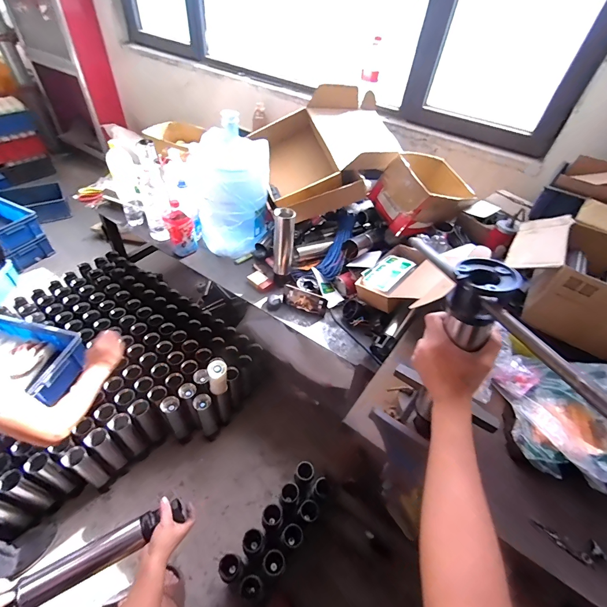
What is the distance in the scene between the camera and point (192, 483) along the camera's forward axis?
1.319 metres

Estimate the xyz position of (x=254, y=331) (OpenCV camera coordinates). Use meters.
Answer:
(-0.229, 0.131, 1.542)

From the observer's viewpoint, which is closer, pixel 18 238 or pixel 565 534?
pixel 565 534

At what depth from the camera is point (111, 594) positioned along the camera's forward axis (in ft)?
3.741

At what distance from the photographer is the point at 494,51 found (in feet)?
4.507

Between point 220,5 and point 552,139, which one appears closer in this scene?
point 552,139

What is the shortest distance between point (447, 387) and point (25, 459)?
130.3 centimetres

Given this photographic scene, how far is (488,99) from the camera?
1.489 metres

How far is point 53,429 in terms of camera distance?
0.798 m

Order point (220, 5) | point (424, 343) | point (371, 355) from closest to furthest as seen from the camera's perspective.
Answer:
1. point (424, 343)
2. point (371, 355)
3. point (220, 5)

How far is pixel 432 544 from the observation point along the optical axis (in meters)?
0.329

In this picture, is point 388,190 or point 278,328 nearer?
point 388,190

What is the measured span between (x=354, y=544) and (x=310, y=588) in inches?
8.87

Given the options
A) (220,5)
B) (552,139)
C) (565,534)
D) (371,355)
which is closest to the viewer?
(565,534)

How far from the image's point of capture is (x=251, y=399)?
5.266 feet

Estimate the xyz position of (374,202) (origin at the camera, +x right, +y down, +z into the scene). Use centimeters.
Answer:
(28.2, -40.1, 130.4)

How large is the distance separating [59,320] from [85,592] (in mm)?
1022

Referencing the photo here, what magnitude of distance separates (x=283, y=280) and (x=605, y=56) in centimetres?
139.3

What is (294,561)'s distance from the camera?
1096 millimetres

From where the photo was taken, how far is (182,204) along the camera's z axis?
1.332 meters

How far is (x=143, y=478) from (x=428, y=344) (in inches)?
53.67

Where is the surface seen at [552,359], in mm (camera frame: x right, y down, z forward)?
(253, 57, 334)

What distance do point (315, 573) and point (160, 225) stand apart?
1395 millimetres
